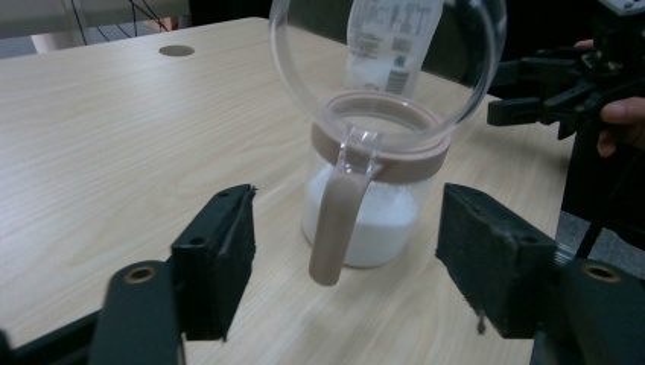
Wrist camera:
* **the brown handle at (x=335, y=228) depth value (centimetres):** 15.2
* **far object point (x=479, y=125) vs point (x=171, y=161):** point (x=479, y=125)
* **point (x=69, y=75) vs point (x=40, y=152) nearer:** point (x=40, y=152)
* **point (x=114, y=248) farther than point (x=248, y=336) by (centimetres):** 3.0
